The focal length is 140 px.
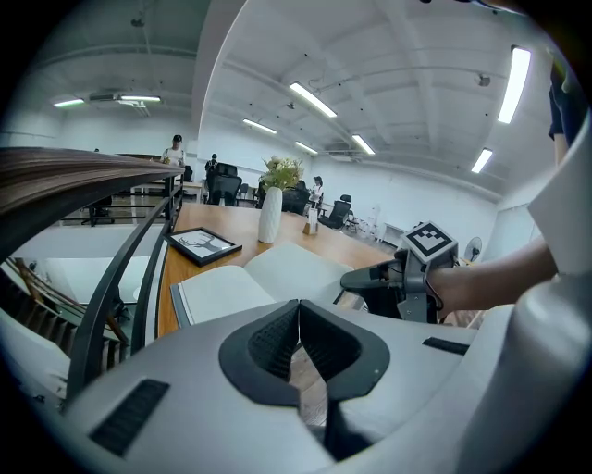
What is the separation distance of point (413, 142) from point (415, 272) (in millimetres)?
5615

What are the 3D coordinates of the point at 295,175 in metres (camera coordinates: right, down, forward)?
(-0.006, -0.213, 0.479)

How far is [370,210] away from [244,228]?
5.495m

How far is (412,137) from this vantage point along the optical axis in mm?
3045

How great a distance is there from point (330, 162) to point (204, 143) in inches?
205.73

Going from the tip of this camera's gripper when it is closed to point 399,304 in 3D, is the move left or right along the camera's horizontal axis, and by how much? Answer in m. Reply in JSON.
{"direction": "right", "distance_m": 0.133}

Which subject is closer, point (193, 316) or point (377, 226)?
point (193, 316)

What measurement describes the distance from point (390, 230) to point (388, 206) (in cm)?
89.8

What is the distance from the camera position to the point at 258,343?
0.062 metres

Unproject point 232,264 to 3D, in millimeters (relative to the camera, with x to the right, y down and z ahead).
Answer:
(-165, 75, 335)

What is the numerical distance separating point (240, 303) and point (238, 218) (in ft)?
1.993

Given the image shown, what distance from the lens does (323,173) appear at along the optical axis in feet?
20.130

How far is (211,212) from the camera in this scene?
722mm

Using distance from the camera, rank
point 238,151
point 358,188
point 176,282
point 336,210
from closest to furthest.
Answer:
point 176,282
point 336,210
point 238,151
point 358,188

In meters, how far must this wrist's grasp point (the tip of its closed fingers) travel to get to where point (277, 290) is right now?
0.174

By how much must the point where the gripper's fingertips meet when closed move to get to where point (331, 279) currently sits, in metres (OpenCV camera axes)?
(0.059, 0.033, 0.152)

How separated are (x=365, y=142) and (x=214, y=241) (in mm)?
4760

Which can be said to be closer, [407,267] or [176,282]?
[407,267]

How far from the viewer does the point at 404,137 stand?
322.7cm

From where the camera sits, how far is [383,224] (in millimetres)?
4728

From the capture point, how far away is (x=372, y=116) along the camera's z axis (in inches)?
113.63

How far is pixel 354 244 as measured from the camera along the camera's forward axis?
0.816m

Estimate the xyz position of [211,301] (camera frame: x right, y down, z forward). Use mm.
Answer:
(-148, 115, 206)

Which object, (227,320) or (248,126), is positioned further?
(248,126)

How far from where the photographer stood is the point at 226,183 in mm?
1876

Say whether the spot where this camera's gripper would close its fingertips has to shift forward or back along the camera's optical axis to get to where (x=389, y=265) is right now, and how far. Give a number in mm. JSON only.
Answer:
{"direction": "forward", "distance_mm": 82}

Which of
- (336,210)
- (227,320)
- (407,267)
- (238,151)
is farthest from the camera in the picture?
(238,151)
